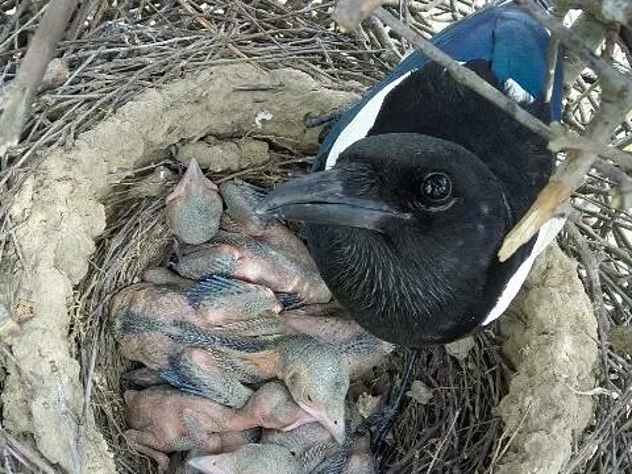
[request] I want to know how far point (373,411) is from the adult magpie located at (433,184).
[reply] 14.7 centimetres.
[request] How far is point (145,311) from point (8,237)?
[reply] 7.8 centimetres.
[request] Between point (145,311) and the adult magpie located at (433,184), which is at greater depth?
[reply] Point (145,311).
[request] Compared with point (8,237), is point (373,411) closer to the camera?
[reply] No.
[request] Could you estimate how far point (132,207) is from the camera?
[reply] 53.4 centimetres.
